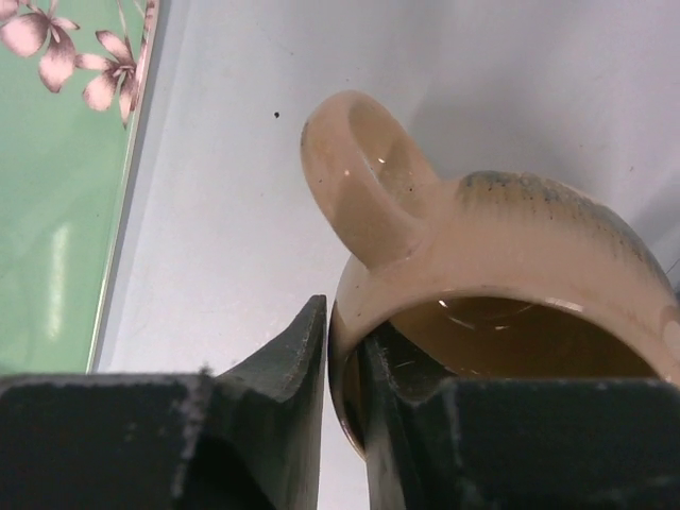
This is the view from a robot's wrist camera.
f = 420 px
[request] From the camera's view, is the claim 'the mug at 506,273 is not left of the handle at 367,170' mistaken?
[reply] no
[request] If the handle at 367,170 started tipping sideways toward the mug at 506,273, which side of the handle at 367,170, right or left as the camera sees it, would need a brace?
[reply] right
